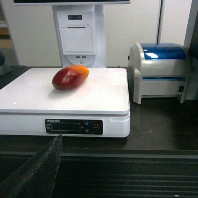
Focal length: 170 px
(1) what is distance of the mango at pixel column 70, row 76 to the camera
[metres] Format: JSON
Solution: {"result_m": 0.428}
(2) What is the depth value of the spot at pixel column 18, row 182, in metres? Format: JSON
Solution: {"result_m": 0.066}
(3) Checking: how far is the spot at pixel column 77, row 88 from my camera right now, in metres? Format: JSON
Solution: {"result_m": 0.466}
